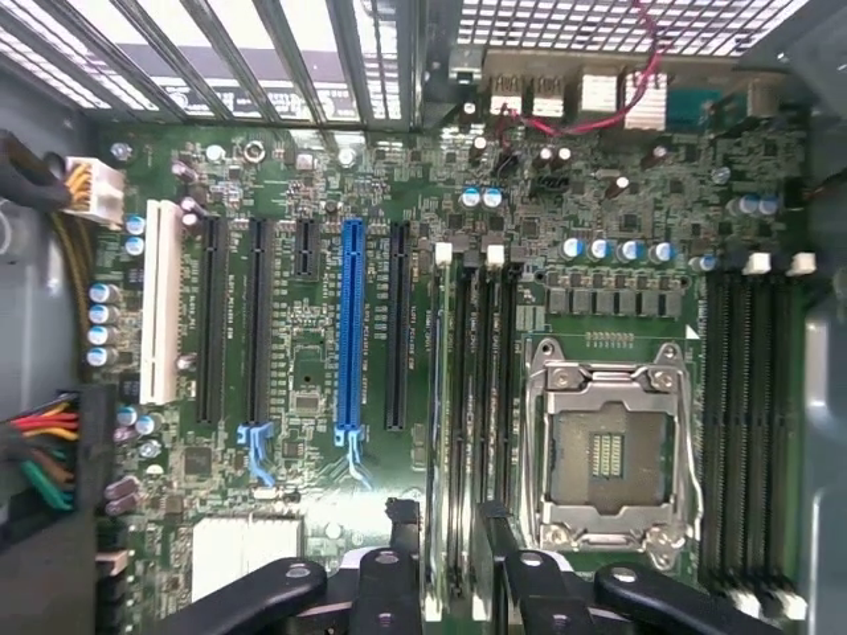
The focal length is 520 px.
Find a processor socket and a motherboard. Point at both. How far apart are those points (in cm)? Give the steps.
Processor socket: at (610, 483), depth ~ 23.5 cm
Motherboard: at (498, 310), depth ~ 23.7 cm
Difference across the image ~ 9.3 cm
Depth difference = 23.7 - 23.5 = 0.2 cm
Straight-line distance = sqrt(difference across the image**2 + depth difference**2) = sqrt(9.3**2 + 0.2**2) = 9.3 cm
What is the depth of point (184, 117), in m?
0.228
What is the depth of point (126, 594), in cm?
23.1
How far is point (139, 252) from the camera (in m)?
0.225
